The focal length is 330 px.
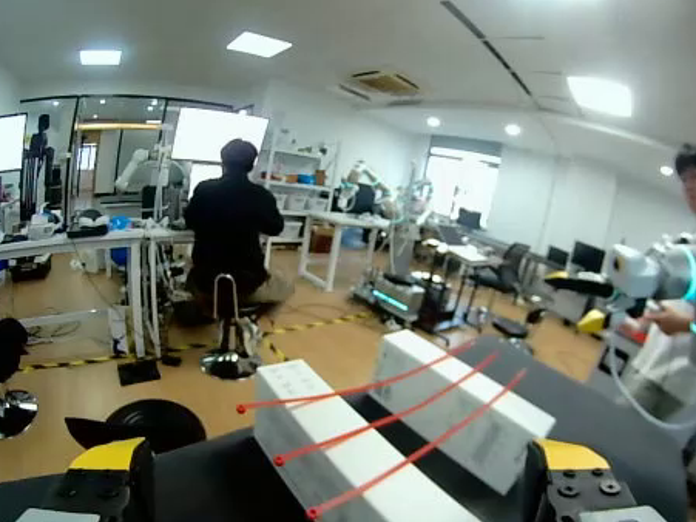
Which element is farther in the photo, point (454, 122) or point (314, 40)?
point (454, 122)

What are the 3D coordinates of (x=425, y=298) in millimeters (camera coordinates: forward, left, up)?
(2873, -694, -331)

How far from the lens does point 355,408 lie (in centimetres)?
46.4

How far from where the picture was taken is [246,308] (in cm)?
158.8

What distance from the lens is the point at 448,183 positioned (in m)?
5.813

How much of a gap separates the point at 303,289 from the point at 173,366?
5.630 feet

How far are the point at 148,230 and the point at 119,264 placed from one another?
6.501 feet

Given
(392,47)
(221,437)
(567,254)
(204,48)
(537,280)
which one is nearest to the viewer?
(221,437)

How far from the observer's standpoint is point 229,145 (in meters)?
1.561

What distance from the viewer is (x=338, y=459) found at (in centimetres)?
23.3

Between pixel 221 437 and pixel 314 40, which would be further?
pixel 314 40

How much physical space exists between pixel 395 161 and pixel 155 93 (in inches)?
175.71

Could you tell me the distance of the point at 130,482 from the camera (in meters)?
0.059

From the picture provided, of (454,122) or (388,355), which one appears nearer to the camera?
(388,355)

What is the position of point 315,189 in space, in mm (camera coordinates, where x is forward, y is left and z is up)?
(4880, 484, 1096)

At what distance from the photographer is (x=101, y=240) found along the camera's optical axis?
1250mm

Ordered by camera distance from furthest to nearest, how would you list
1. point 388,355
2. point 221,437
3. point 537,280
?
point 537,280
point 388,355
point 221,437

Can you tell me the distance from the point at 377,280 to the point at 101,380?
2.342m

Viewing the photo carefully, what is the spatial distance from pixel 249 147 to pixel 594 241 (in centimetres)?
468.3

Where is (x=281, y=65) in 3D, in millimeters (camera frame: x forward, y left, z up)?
(3589, 815, 2525)

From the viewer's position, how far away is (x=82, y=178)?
12.807ft

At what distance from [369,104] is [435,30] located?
266.8 centimetres

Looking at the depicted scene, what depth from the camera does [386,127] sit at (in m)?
5.565
